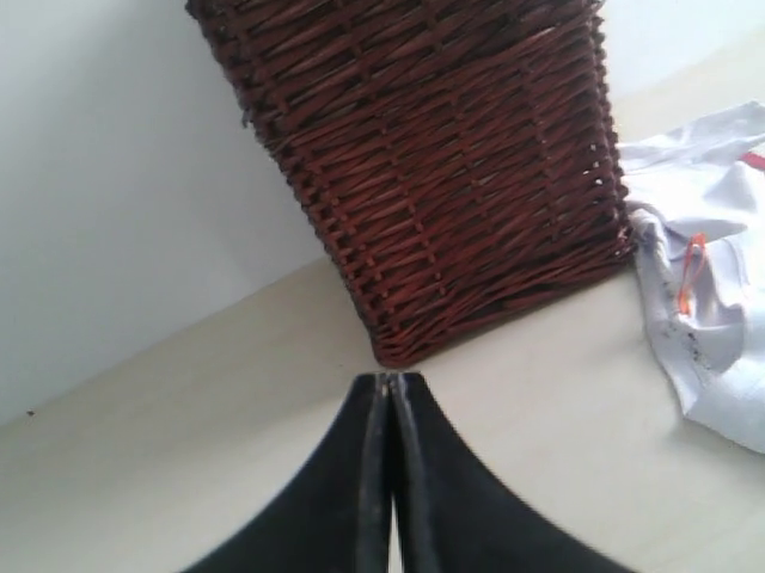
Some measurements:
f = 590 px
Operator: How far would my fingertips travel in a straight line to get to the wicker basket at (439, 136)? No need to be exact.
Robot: Looks like 0.29m.
